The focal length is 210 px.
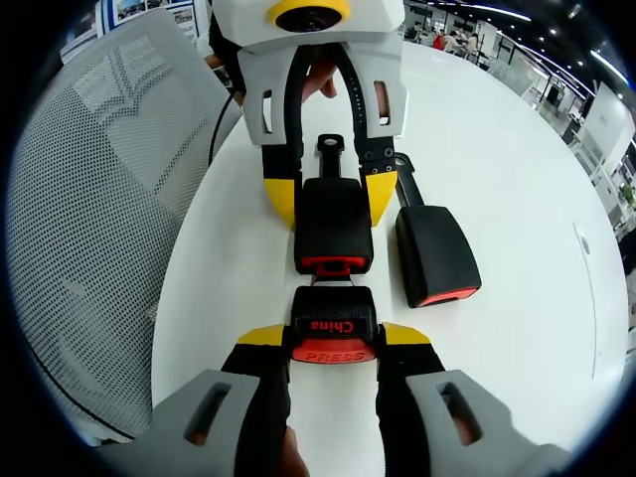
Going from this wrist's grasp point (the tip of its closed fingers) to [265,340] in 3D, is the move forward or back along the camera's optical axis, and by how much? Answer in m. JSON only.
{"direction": "back", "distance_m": 0.039}

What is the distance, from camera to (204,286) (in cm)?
14.4

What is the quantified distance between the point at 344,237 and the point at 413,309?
2.96 inches

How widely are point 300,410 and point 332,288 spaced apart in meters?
0.088

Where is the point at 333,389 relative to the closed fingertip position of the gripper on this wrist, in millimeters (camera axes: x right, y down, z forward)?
(2, 38, -15)

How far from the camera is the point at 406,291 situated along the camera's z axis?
0.137 meters

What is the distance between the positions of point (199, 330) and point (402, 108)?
0.670ft

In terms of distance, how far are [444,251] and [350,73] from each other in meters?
0.127

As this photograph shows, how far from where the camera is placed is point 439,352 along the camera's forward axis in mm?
121

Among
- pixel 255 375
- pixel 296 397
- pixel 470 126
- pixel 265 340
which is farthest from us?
pixel 470 126

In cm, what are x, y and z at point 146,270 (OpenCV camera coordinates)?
(-16.9, 3.2, 14.4)

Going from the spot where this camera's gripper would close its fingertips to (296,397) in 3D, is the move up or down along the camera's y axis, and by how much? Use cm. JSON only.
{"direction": "down", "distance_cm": 4.4}

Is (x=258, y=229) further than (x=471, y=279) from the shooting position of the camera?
Yes

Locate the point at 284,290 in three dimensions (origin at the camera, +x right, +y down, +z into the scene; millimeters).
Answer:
(-29, 39, 145)

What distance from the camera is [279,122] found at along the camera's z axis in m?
0.109

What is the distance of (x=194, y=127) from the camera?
19.4 cm

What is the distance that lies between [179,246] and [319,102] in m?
0.285

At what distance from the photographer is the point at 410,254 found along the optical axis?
0.133 metres

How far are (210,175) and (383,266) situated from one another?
20.3 cm

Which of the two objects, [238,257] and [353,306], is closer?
[353,306]

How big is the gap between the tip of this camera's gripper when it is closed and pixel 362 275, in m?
0.048

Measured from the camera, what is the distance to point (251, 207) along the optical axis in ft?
0.598

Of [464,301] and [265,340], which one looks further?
[464,301]

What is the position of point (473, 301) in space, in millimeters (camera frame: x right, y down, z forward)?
(126, 55, 139)

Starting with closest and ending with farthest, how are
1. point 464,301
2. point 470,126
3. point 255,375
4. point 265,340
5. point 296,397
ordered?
1. point 255,375
2. point 265,340
3. point 296,397
4. point 464,301
5. point 470,126

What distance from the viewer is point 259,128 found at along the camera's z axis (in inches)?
4.37

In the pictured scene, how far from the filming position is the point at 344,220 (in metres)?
0.142
